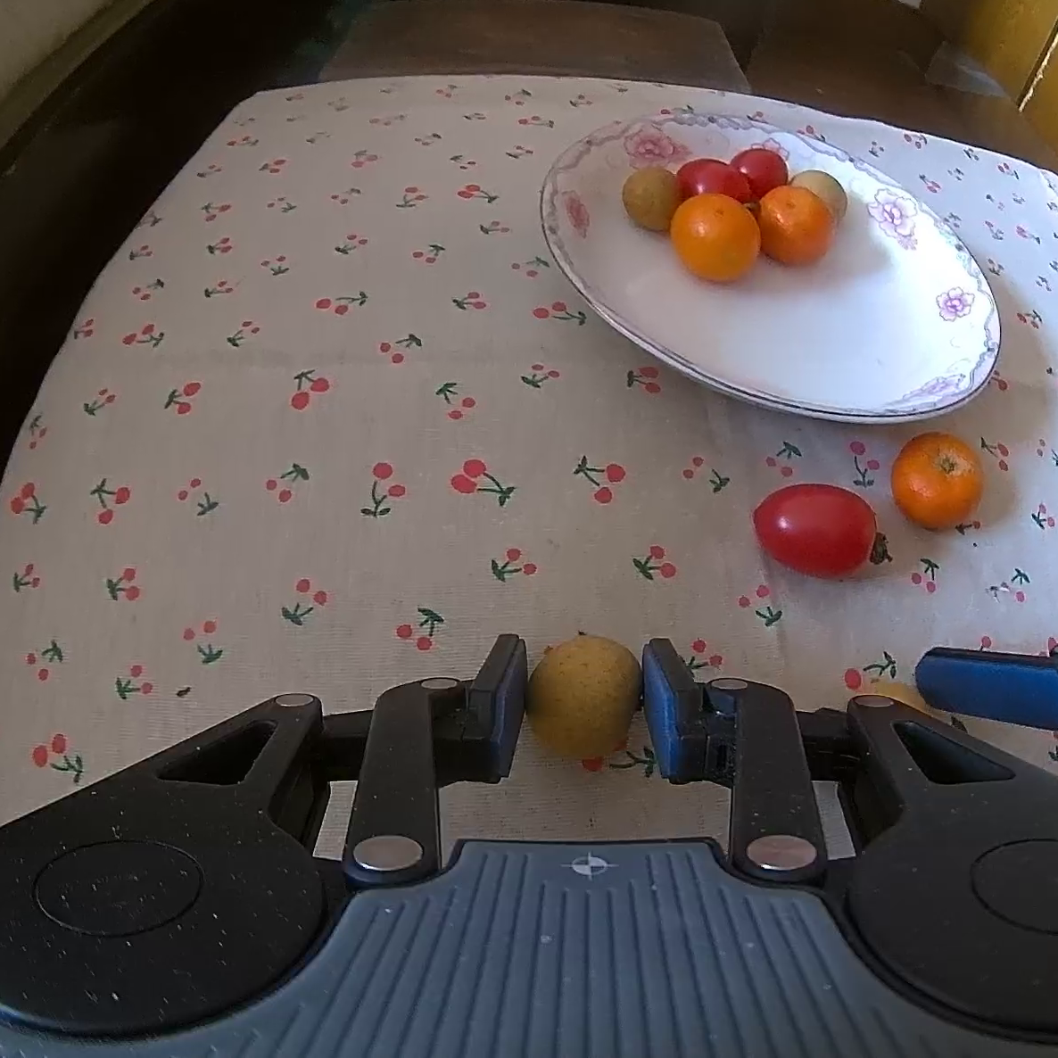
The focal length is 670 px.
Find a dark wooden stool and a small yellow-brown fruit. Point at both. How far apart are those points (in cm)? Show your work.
Dark wooden stool: at (538, 41), depth: about 37.5 cm
Small yellow-brown fruit: at (582, 706), depth: about 14.3 cm
Offset in the image plane: about 35.9 cm
Depth offset = 37.5 - 14.3 = 23.2 cm
Distance = sqrt(offset in the image plane^2 + depth offset^2) = sqrt(35.9^2 + 23.2^2) = 42.7 cm
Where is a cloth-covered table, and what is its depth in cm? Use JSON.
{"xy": [324, 433], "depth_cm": 20.3}
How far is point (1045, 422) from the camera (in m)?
0.25
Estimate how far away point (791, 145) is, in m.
0.28
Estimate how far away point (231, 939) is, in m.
0.04
